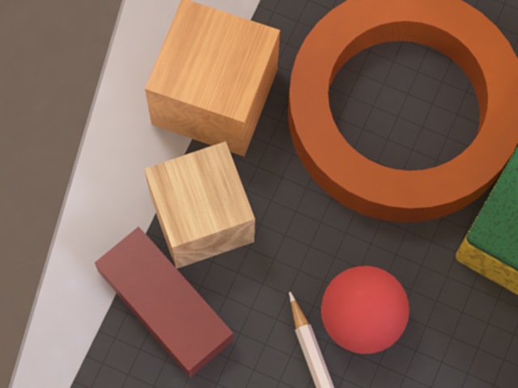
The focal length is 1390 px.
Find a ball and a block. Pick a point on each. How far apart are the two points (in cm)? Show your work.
Ball: pixel (365, 309), depth ≈ 61.1 cm
Block: pixel (164, 301), depth ≈ 63.3 cm
Difference across the image ≈ 9.0 cm
Depth difference = 63.3 - 61.1 = 2.2 cm
Straight-line distance = √(difference across the image² + depth difference²) = √(9.0² + 2.2²) = 9.3 cm
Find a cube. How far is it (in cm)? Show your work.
Pixel: (201, 204)
Opposite edges: (159, 219), (243, 190)
Size in pixels = √((243 - 159)² + (219 - 190)²) = 89 px
Actual size ≈ 4.0 cm
Depth = focal length × actual size / size in pixels = 1390 × 4.0 / 89 = 62.5 cm
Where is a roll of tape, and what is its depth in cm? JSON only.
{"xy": [375, 180], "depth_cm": 64.5}
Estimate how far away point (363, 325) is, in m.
0.612
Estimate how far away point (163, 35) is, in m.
0.692
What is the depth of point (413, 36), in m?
0.686
